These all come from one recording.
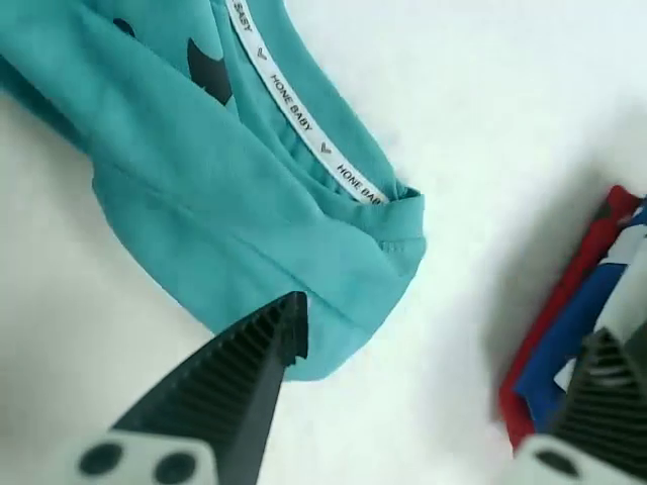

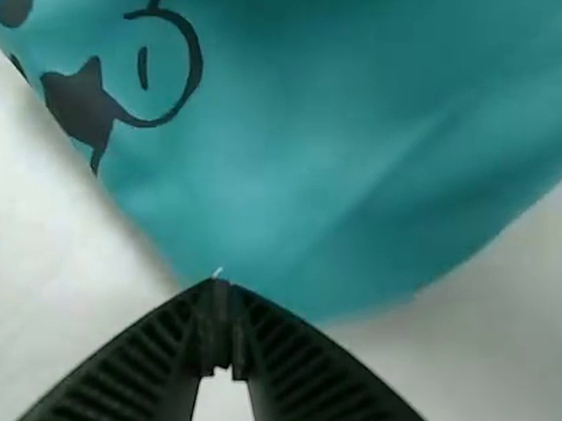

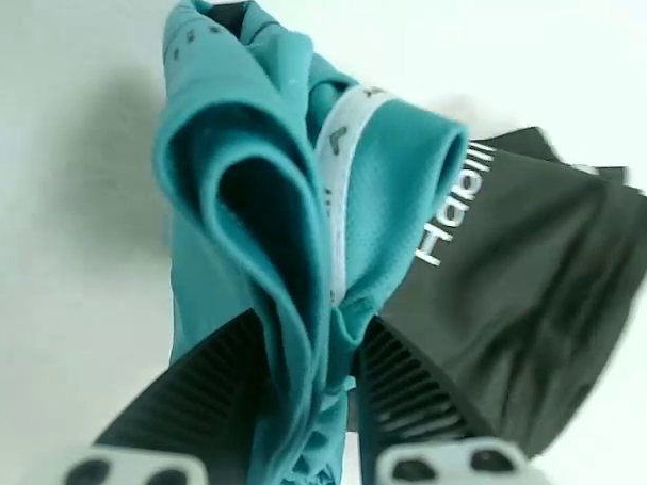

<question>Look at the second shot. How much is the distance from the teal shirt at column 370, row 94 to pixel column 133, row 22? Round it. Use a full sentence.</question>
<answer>The distance separating the teal shirt at column 370, row 94 and pixel column 133, row 22 is roughly 7 centimetres.</answer>
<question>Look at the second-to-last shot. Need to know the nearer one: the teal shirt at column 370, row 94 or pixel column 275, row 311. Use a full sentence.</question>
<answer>Checking the teal shirt at column 370, row 94 against pixel column 275, row 311, the one with less depth is pixel column 275, row 311.</answer>
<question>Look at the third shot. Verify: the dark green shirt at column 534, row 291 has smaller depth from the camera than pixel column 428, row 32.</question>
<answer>yep</answer>
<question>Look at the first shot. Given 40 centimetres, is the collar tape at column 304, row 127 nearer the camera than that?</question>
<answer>yep</answer>
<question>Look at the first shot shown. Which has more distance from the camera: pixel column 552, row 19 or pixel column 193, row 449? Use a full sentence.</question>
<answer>Of pixel column 193, row 449 and pixel column 552, row 19, the one sitting further away is pixel column 552, row 19.</answer>
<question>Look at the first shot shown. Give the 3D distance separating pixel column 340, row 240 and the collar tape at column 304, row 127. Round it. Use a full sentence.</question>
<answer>Pixel column 340, row 240 and the collar tape at column 304, row 127 sit about 5 centimetres from each other.</answer>
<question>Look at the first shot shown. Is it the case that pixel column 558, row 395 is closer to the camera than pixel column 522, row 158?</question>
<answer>yep</answer>
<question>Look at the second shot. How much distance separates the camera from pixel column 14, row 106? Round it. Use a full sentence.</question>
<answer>From the lens, pixel column 14, row 106 is about 20 centimetres away.</answer>
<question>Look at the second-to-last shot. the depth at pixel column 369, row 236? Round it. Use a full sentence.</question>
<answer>From where the picture was taken, pixel column 369, row 236 is about 17 centimetres away.</answer>
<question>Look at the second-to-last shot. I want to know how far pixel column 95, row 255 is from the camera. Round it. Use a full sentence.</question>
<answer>Pixel column 95, row 255 is at a depth of 19 centimetres.</answer>
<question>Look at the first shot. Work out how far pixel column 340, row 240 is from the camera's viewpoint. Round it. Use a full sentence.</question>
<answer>The distance between the camera and pixel column 340, row 240 comes out to 20 centimetres.</answer>
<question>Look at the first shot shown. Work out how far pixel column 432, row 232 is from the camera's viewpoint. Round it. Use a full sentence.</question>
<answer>Relative to the camera, pixel column 432, row 232 sits at a depth of 22 centimetres.</answer>
